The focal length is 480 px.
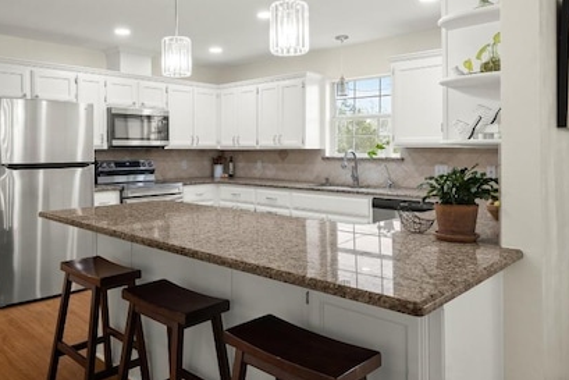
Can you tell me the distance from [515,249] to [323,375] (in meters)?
0.92

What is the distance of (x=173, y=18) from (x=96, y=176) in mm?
1840

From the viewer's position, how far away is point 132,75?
5.03m

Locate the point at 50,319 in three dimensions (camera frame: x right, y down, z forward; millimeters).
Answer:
(-1780, 983, 3579)

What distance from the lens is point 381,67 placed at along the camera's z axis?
16.5ft

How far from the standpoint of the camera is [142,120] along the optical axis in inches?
202

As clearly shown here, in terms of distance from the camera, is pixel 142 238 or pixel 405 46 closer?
pixel 142 238

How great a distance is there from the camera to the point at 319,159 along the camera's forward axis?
5.59 meters

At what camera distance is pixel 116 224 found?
2221 millimetres

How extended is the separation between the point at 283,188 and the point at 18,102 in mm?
2689

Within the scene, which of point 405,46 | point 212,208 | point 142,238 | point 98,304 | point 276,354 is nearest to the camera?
point 276,354

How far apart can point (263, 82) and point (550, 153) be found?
157 inches

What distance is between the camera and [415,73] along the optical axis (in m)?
4.30

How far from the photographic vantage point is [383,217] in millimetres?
4335

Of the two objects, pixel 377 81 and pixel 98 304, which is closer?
pixel 98 304

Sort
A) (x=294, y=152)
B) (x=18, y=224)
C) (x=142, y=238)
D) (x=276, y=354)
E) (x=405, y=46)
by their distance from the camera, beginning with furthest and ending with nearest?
(x=294, y=152) → (x=405, y=46) → (x=18, y=224) → (x=142, y=238) → (x=276, y=354)

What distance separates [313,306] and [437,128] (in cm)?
290

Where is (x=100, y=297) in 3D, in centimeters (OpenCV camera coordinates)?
(-99, 58, 256)

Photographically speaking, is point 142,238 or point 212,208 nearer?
point 142,238

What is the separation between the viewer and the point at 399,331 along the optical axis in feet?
5.07

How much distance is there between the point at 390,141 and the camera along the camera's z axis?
5033mm

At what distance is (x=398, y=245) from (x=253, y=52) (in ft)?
13.6

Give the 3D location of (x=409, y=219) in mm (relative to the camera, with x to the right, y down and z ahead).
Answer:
(524, 119, 2142)
